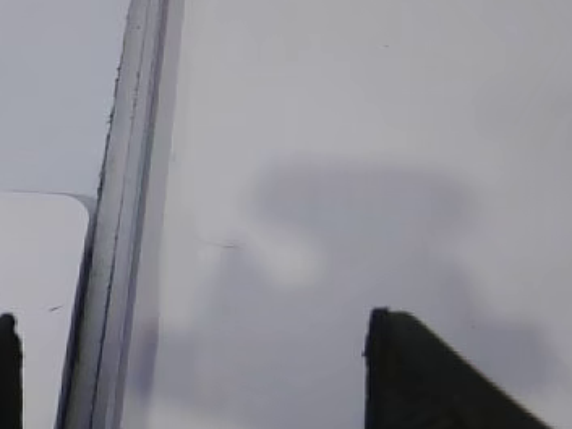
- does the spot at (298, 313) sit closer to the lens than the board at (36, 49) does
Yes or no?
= Yes.
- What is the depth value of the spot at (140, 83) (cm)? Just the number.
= 40.6
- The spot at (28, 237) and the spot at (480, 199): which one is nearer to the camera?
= spot at (28, 237)
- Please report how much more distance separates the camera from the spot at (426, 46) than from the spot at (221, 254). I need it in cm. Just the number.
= 9.6
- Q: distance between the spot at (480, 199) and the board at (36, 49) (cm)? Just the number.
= 24.3
